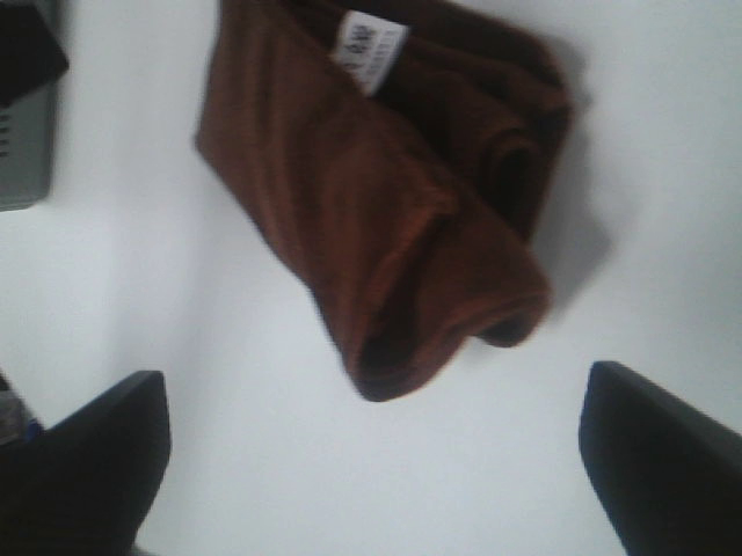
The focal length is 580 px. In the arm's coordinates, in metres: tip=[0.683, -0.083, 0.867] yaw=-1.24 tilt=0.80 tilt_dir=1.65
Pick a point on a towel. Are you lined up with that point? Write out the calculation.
Towel: at (384, 210)
Spot straight below the gripper: (608, 301)
Offset right in the image ≈ -0.039 m
Offset up in the image ≈ 0.035 m
Image right, in the arm's axes = (cos(yaw), sin(yaw)) = (cos(-1.24), sin(-1.24)) = (0.325, -0.946)
Image up, in the arm's axes = (-sin(yaw), cos(yaw)) = (0.946, 0.325)
Move = offset right · image right + offset up · image up = -0.039 · (0.325, -0.946) + 0.035 · (0.946, 0.325) = (0.020, 0.048) m
Target = tip + move = (0.683, -0.083) + (0.020, 0.048) = (0.703, -0.035) m
Length of the move = √(0.020² + 0.048²) = 0.052 m
Lined up (within 0.02 m)? 0.052 ≥ 0.02, so no
